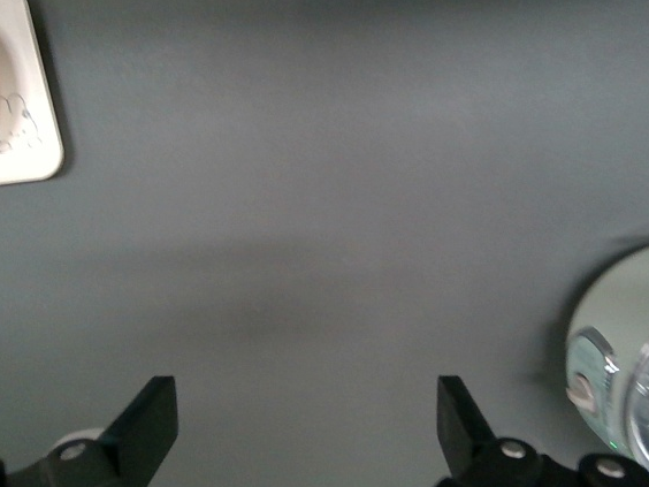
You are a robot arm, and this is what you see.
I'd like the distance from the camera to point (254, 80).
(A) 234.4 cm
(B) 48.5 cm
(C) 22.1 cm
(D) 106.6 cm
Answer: B
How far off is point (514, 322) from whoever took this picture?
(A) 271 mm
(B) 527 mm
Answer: B
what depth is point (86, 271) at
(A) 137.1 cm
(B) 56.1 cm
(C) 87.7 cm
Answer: B
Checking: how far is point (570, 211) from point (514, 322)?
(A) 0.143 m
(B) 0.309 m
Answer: A
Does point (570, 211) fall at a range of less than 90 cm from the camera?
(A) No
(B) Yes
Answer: B
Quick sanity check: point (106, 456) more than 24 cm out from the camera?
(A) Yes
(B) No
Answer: B
